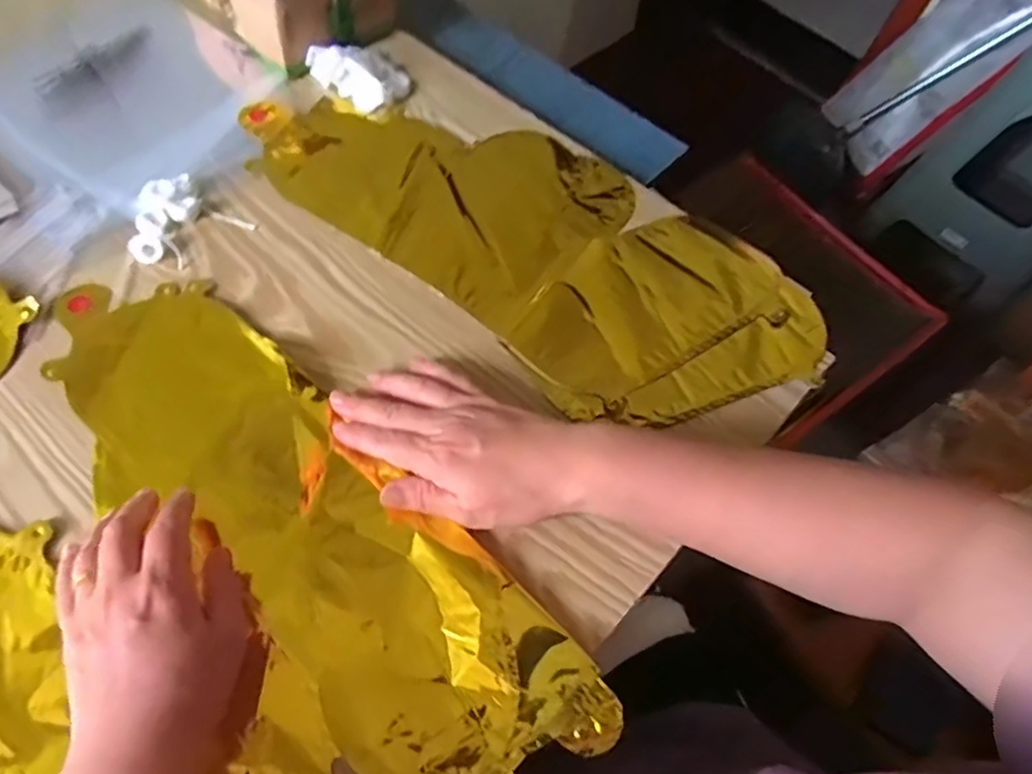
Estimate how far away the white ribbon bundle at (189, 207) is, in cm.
46.8
